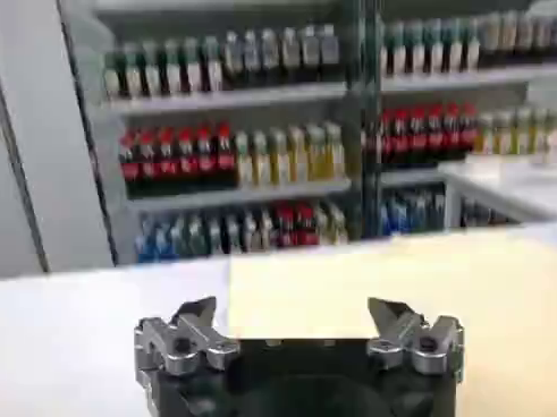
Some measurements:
[request] Verify: the spot at pixel [279, 108] has smaller depth from the camera than the spot at pixel [123, 279]. Yes or no?
[reply] no
[request] Measured from the camera, is the spot at pixel [441, 230] farther than the spot at pixel [390, 288]? Yes or no?
[reply] yes
[request] distance the spot at pixel [279, 108] and the spot at pixel [123, 279]
Roughly is fine.
[reply] approx. 1.2m
[request] How do the spot at pixel [38, 369] and the spot at pixel [404, 219] compare, which is closer to the camera?
[reply] the spot at pixel [38, 369]
